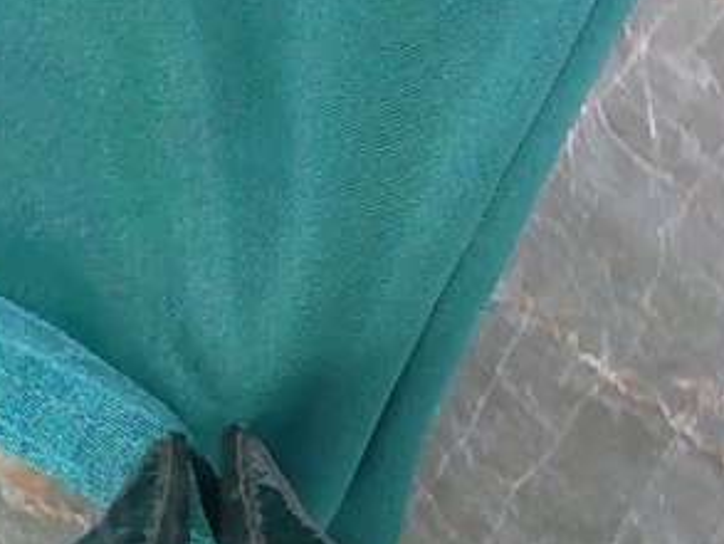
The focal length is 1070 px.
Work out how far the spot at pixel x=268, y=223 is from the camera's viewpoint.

Around 6.6 in.

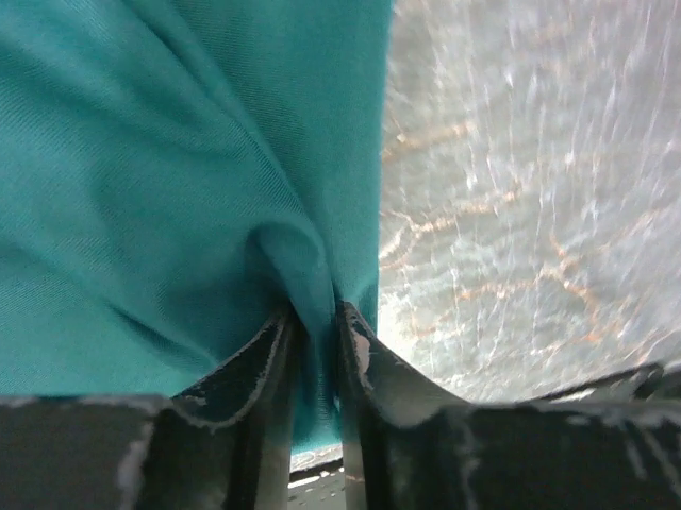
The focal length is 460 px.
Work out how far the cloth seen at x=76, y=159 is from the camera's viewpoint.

Around 4.9 in.

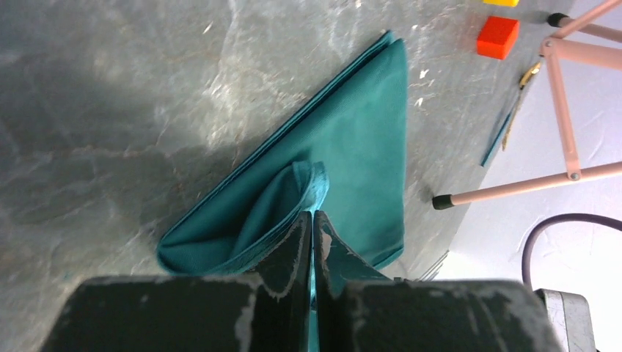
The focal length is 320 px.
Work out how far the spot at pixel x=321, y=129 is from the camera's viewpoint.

Around 6.2 in.

